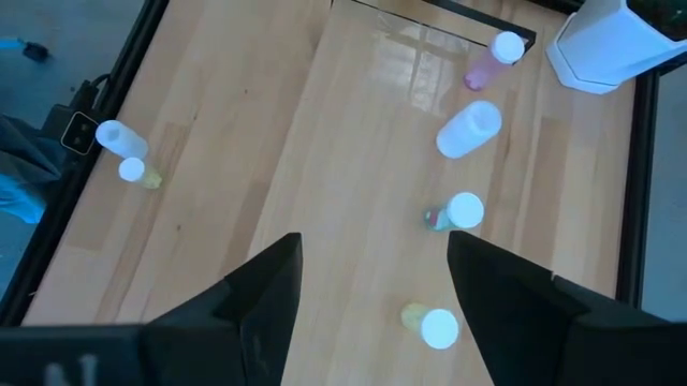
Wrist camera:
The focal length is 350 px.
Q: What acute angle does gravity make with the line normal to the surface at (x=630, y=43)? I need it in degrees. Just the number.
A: 85
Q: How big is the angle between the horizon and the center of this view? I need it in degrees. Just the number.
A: 77
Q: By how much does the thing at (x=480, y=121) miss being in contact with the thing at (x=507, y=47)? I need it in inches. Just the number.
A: 1.7
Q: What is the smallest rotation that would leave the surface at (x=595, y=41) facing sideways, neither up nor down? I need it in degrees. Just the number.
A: 9
